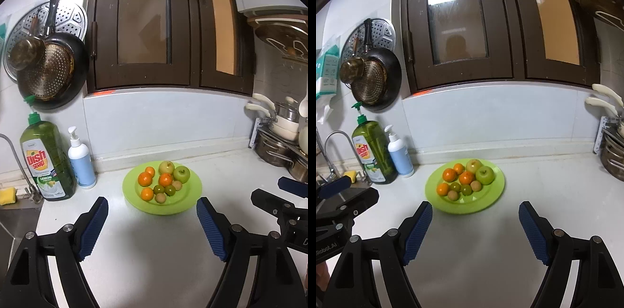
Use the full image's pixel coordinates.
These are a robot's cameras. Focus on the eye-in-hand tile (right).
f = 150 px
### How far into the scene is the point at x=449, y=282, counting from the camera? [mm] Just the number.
183

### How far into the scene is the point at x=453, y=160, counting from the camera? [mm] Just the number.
519

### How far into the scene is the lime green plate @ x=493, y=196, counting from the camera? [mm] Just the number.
337

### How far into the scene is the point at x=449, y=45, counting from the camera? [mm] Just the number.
399

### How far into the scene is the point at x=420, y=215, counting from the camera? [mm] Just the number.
96

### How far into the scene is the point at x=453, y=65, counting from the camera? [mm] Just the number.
426

